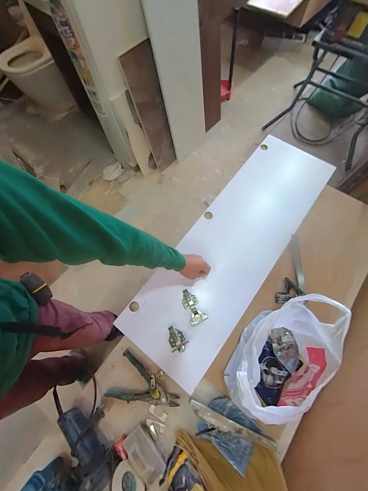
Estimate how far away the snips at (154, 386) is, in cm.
63.8
